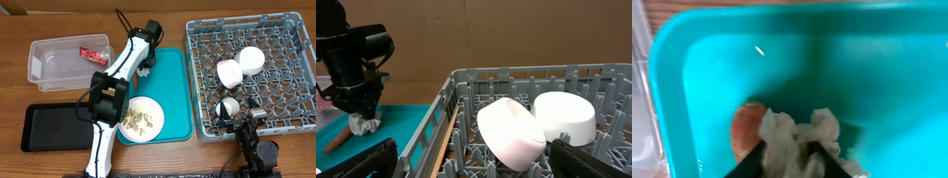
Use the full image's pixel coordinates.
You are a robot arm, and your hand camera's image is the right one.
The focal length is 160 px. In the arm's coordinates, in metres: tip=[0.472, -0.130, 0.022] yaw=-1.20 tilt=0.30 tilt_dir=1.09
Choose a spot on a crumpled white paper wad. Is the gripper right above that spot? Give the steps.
Crumpled white paper wad: at (800, 136)
Where the gripper would land: (788, 146)
Offset right in the picture: about 0.008 m
Offset up in the picture: about 0.011 m
Picture right, in the arm's axes = (cos(yaw), sin(yaw)) = (cos(-1.20), sin(-1.20)) = (0.362, -0.932)
Picture up, in the arm's axes = (-sin(yaw), cos(yaw)) = (0.932, 0.362)
Move = offset right * picture right + offset up * picture up = 0.008 * (0.362, -0.932) + 0.011 * (0.932, 0.362) = (0.013, -0.003) m
Target = tip + move = (0.472, -0.130) + (0.013, -0.003) = (0.485, -0.133) m
Distance to move = sqrt(0.013^2 + (-0.003)^2) = 0.013 m
Lined up (within 0.02 m)? 0.013 < 0.02, so yes
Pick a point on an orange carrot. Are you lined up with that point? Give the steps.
Orange carrot: at (746, 129)
Where the gripper would land: (788, 146)
Offset right in the picture: about -0.027 m
Offset up in the picture: about 0.007 m
Picture right, in the arm's axes = (cos(yaw), sin(yaw)) = (cos(-1.20), sin(-1.20)) = (0.362, -0.932)
Picture up, in the arm's axes = (-sin(yaw), cos(yaw)) = (0.932, 0.362)
Move = offset right * picture right + offset up * picture up = -0.027 * (0.362, -0.932) + 0.007 * (0.932, 0.362) = (-0.003, 0.028) m
Target = tip + move = (0.472, -0.130) + (-0.003, 0.028) = (0.469, -0.102) m
Distance to move = sqrt((-0.003)^2 + 0.028^2) = 0.028 m
Lined up (within 0.02 m)? 0.028 >= 0.02, so no
